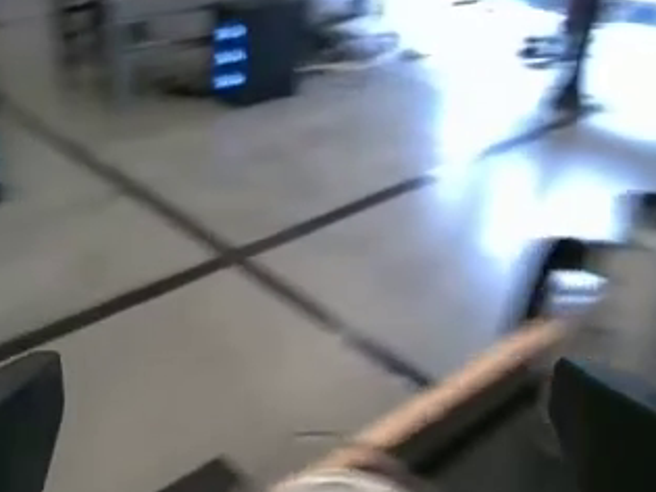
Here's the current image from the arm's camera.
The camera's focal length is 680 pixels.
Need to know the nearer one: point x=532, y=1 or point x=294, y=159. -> point x=294, y=159
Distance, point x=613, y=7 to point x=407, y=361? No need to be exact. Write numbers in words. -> two hundred seventy-four centimetres
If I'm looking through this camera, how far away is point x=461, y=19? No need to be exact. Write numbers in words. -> four hundred thirty-five centimetres
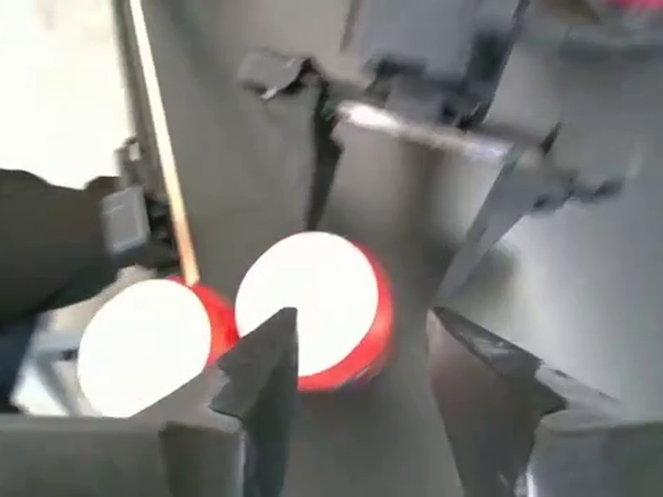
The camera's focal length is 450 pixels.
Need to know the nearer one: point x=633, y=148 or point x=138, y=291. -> point x=138, y=291
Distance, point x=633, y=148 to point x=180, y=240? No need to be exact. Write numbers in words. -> thirty-two centimetres
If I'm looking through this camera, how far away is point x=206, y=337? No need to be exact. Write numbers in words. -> eighteen centimetres
